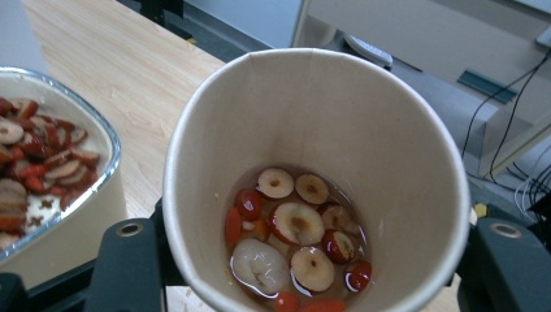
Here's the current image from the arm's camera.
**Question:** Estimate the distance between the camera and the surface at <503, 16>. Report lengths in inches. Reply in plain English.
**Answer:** 40.1 inches from the camera.

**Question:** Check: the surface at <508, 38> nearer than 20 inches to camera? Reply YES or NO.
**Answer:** NO

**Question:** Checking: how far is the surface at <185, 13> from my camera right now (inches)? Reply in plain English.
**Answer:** Its depth is about 72.3 inches.

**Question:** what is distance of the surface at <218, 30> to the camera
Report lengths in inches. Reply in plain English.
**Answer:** Roughly 68.9 inches from the viewpoint.

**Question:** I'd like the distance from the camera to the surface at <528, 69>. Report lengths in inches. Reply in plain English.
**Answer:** I'd say 41.8 inches.

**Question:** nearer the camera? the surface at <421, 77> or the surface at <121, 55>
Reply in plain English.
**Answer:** Going with the surface at <121, 55>.

